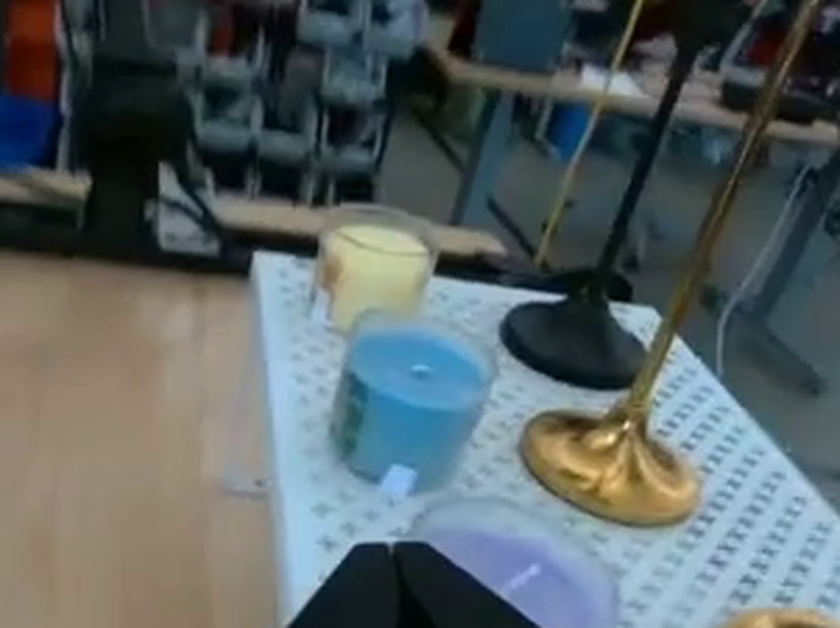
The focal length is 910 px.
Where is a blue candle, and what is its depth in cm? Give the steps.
Pixel: (417, 378)
Endpoints: (342, 382), (472, 425)
Apparent size = sqrt((472 - 342)**2 + (425 - 382)**2) = 137 px
Physical size ~ 4.4 cm
Distance = focal length * physical size / apparent size = 910 * 4.4 / 137 = 29.2 cm
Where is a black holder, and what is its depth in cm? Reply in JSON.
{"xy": [565, 336], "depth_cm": 40.1}
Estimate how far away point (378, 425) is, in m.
0.29
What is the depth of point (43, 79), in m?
2.78
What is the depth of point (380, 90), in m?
2.37
